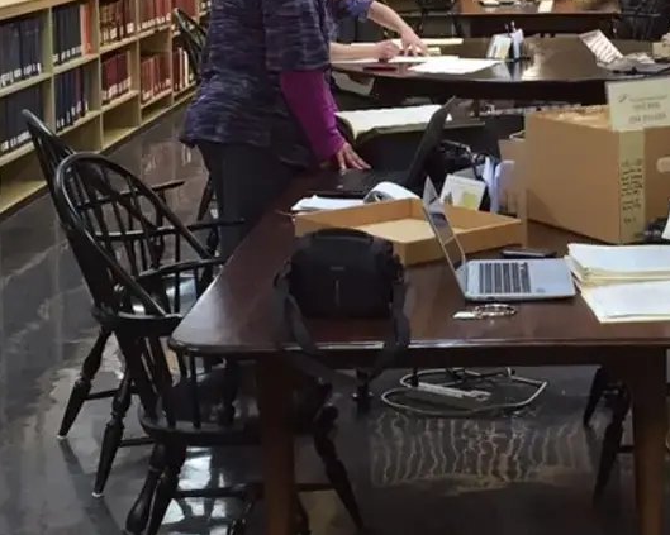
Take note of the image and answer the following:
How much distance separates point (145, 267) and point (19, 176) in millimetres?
3979

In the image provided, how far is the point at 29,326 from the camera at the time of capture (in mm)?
5781

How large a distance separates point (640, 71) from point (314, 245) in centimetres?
363

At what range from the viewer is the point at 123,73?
32.5ft

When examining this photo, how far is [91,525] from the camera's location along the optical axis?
396 cm

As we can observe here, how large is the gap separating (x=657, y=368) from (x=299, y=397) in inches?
32.0

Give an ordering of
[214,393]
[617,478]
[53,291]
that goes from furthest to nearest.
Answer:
[53,291], [617,478], [214,393]

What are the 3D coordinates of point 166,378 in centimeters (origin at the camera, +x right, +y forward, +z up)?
(-35, 335, -23)

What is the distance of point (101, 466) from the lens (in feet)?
13.6

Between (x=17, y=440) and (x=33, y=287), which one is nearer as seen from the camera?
(x=17, y=440)

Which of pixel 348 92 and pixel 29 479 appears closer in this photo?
pixel 29 479

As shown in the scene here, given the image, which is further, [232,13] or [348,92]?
[348,92]

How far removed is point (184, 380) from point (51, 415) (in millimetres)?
1556

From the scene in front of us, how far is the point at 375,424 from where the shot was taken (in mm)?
4597

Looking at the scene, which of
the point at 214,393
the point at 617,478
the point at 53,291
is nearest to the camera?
the point at 214,393

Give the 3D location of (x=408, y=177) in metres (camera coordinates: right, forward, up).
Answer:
(0.18, 3.85, 0.22)

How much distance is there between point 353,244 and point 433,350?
28 centimetres

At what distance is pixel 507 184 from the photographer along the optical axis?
3659mm

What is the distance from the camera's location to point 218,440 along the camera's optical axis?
127 inches

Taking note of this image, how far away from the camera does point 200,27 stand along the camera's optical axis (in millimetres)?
8981

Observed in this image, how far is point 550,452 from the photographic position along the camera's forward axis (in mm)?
4298

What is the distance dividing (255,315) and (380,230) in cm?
49

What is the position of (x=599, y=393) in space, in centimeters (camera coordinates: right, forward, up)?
(73, 432, -35)
